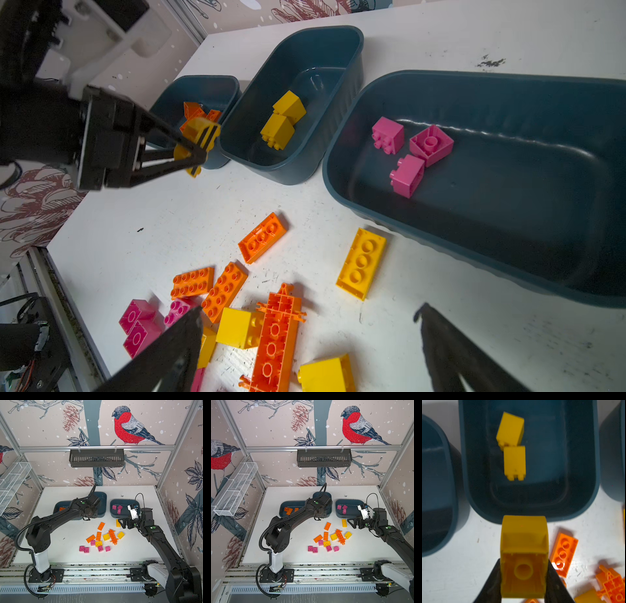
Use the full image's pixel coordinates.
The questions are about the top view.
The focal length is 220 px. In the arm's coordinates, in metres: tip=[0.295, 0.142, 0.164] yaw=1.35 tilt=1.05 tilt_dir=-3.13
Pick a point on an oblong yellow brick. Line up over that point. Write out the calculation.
Oblong yellow brick: at (361, 263)
Where the gripper would land: (367, 324)
Offset right in the image ≈ 0.001 m
Offset up in the image ≈ 0.054 m
Image right, in the arm's axes = (cos(yaw), sin(yaw)) = (cos(1.35), sin(1.35)) = (0.219, 0.976)
Image up, in the arm's axes = (-sin(yaw), cos(yaw)) = (-0.976, 0.219)
Move = offset right * image right + offset up * image up = 0.001 * (0.219, 0.976) + 0.054 * (-0.976, 0.219) = (-0.052, 0.013) m
Goal = tip + move = (0.295, 0.142) + (-0.052, 0.013) = (0.243, 0.155) m
Length of the move = sqrt((-0.052)^2 + 0.013^2) = 0.054 m
Lined up to begin with (within 0.02 m)? 0.054 >= 0.02, so no
